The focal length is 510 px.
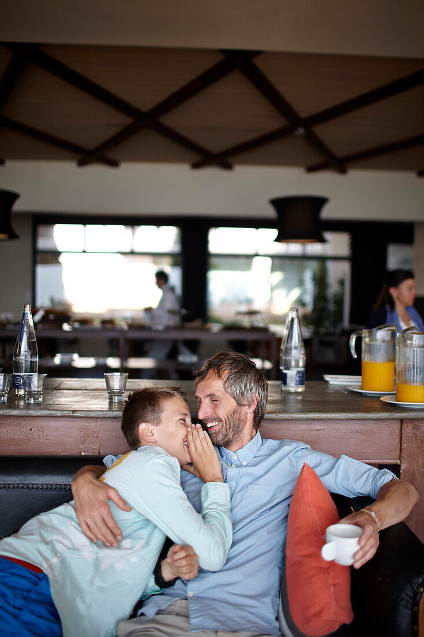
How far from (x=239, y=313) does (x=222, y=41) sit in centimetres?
541

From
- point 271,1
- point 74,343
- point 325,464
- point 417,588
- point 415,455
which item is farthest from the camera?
point 74,343

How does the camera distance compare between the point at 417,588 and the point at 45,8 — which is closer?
the point at 417,588

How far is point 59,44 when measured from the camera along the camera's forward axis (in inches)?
154

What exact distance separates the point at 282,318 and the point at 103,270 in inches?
126

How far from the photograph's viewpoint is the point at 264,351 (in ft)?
19.1

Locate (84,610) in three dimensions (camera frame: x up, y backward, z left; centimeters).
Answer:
(-70, -122, 31)

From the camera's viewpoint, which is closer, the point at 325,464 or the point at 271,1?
the point at 325,464

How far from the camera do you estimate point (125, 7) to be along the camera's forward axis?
3.12 meters

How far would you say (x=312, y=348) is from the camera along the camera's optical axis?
6.54 m

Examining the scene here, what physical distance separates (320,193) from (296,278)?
5.84ft

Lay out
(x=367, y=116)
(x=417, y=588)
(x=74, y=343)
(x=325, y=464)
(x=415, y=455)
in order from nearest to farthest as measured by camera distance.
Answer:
(x=417, y=588)
(x=325, y=464)
(x=415, y=455)
(x=367, y=116)
(x=74, y=343)

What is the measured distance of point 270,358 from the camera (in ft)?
19.3

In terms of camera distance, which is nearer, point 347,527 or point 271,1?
point 347,527

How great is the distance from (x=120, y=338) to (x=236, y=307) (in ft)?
12.0

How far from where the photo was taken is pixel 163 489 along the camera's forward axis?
1.26 m

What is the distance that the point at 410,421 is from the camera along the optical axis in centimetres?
180

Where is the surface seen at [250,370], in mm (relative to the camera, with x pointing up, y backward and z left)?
(-165, -1600, -122)

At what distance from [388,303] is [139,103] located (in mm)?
3154

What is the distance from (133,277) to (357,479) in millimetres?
7546

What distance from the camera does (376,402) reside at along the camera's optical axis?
1.95 metres

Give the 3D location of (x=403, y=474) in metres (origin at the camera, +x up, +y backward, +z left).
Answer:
(-0.56, -1.81, -0.69)

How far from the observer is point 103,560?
1259mm
